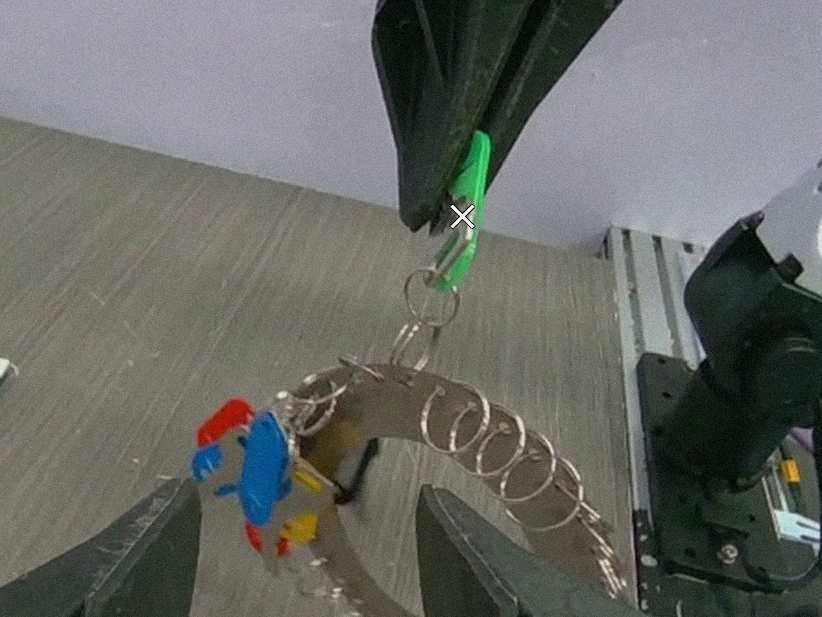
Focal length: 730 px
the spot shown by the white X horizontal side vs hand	right
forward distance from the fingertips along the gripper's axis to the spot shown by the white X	0.082 metres
